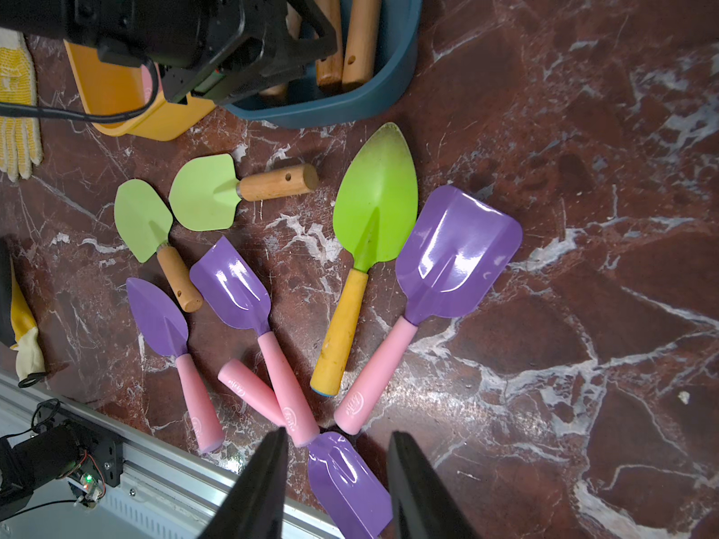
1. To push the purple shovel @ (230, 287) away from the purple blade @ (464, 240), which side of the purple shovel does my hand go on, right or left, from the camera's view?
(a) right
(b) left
a
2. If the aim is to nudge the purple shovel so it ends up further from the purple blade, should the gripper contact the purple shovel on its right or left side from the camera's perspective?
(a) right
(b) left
a
